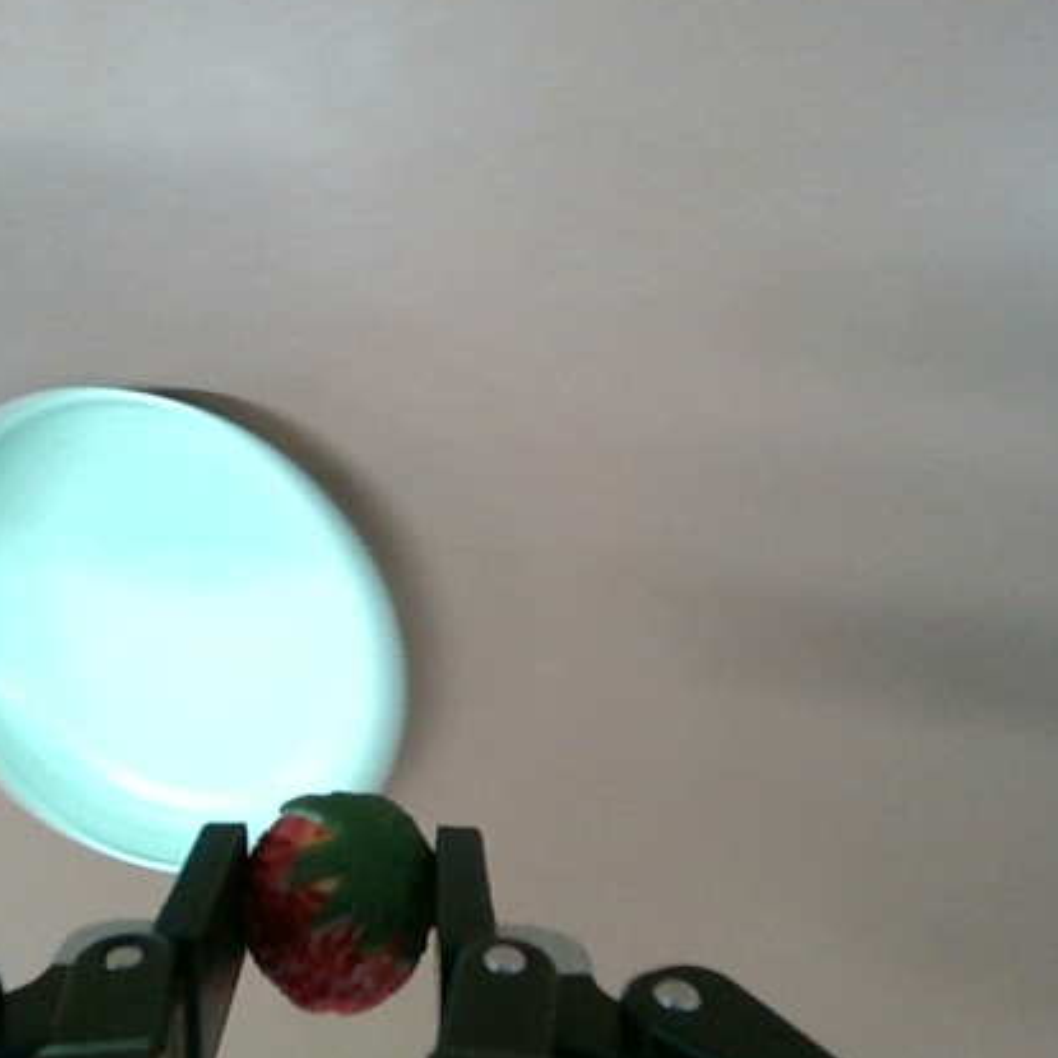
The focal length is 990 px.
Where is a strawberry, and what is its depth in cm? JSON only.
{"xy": [337, 885], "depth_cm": 13.7}
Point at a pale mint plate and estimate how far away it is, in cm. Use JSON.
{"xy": [156, 643], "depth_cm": 39.2}
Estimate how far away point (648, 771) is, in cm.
35.7
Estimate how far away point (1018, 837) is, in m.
0.328
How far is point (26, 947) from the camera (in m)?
0.480
